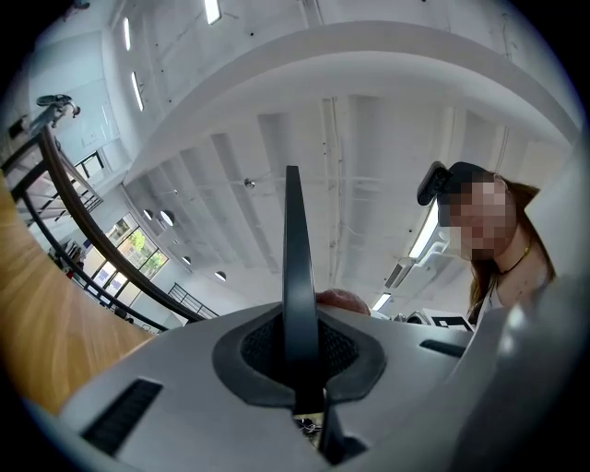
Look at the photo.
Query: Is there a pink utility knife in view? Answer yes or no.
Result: No.
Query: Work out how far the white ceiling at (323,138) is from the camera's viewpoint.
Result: Somewhere near 1.88 m.
